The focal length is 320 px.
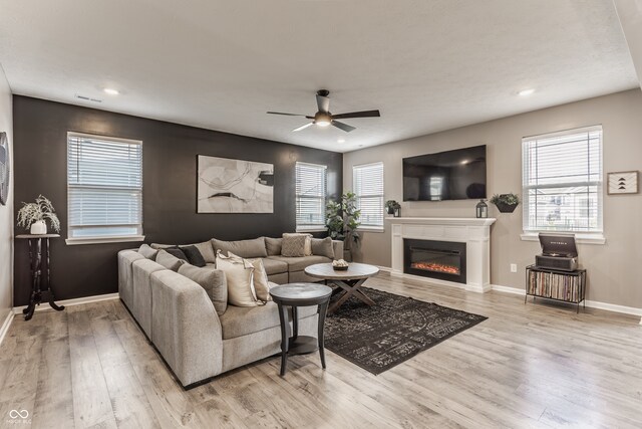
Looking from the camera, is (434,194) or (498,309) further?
(434,194)

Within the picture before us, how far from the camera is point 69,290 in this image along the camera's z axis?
169 inches

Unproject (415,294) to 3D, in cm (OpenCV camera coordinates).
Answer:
(142, 120, 479)

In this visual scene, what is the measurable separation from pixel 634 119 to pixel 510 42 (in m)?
2.38

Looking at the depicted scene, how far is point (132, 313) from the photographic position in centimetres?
375

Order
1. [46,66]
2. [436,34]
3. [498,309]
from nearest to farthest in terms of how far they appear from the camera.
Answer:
1. [436,34]
2. [46,66]
3. [498,309]

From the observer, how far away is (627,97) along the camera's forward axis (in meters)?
3.83

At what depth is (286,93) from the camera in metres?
3.84

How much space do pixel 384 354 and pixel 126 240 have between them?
3.96 metres

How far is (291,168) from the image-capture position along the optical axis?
6.62m

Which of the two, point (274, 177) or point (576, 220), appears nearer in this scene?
point (576, 220)

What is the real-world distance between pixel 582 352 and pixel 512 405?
133cm

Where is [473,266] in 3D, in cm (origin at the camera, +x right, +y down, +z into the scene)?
(243, 83, 507)

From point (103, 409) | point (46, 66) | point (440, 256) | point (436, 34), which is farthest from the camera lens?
point (440, 256)

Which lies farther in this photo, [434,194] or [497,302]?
[434,194]

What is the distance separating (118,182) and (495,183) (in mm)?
5676

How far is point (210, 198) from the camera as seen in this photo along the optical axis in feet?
17.9

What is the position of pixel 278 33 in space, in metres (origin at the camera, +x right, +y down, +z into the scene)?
(-0.34, -1.45, 2.57)

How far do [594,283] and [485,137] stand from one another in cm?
252

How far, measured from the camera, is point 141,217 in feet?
15.7

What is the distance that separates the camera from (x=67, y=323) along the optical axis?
3600 mm

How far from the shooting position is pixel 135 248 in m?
4.73

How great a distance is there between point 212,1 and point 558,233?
4.73 metres
